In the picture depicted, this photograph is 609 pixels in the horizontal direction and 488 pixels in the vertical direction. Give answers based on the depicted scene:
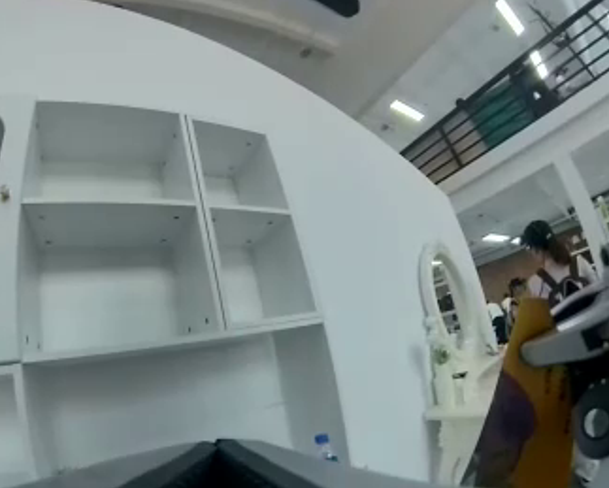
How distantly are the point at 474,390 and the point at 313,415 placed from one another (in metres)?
1.037

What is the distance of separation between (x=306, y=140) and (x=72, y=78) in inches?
42.39

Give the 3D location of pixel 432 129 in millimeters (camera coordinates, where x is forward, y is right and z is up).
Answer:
(4462, 1999, 1779)

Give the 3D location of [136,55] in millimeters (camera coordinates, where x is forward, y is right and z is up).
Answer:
(1088, -690, 915)

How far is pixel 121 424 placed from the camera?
0.526 meters

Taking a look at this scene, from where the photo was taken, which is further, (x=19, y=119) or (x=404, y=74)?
(x=404, y=74)

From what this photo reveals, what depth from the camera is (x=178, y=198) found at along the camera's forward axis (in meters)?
0.733

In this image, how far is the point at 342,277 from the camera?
1.183 meters

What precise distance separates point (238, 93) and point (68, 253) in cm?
110.3

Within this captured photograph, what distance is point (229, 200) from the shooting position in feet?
3.365

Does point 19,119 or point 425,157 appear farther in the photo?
point 425,157

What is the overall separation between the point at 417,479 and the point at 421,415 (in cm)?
30.1

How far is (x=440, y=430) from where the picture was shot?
1.282m

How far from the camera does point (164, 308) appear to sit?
0.709m

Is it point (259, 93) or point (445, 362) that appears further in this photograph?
point (259, 93)

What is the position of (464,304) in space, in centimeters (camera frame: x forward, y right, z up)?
(182.1, 105.4, -34.8)

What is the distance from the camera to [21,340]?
303 millimetres

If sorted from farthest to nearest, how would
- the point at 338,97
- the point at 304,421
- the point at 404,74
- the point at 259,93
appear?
the point at 338,97 > the point at 404,74 > the point at 259,93 > the point at 304,421

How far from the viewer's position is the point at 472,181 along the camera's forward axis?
401.9 cm

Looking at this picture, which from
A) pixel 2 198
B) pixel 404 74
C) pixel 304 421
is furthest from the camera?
pixel 404 74

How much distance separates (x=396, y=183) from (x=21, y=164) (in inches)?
73.73

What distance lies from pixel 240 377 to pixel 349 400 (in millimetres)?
438

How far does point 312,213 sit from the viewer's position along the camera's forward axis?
1227 millimetres
